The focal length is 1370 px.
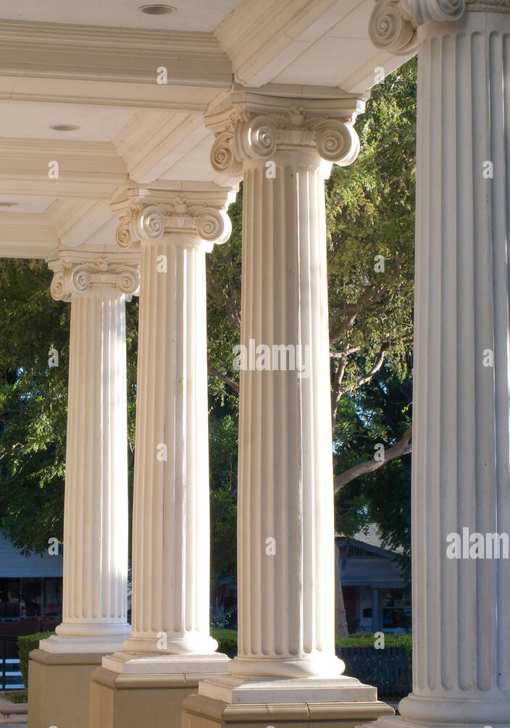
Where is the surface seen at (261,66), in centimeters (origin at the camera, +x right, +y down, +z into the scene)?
(5, -245, 1131)

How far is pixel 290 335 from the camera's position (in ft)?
37.3

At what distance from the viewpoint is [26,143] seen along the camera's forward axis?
15.3 meters

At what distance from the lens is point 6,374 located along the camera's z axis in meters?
26.3

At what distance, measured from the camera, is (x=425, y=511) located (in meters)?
8.12

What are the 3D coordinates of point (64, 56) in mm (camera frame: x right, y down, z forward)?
(-1618, -2613, 11726)

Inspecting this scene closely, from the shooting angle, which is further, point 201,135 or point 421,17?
point 201,135

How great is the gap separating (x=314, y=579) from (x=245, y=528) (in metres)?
0.70

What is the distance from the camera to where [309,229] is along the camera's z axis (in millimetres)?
11600

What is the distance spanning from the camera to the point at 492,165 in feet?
27.2

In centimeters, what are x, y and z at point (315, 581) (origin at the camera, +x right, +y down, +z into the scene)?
(50, 179, 1123)

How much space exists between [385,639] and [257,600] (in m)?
13.3

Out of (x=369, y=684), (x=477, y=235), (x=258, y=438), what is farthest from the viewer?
(x=369, y=684)

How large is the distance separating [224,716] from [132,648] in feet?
13.1

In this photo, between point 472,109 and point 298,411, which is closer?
point 472,109

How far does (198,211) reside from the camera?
49.4 feet

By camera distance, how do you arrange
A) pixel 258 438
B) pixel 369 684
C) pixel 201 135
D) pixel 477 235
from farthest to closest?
pixel 369 684, pixel 201 135, pixel 258 438, pixel 477 235

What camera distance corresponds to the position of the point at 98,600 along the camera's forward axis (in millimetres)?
18075

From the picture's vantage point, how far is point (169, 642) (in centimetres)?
1434

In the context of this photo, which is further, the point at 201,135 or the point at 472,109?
the point at 201,135

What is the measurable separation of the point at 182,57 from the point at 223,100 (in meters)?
0.51

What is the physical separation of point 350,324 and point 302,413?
31.8ft

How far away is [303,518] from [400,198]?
909 centimetres
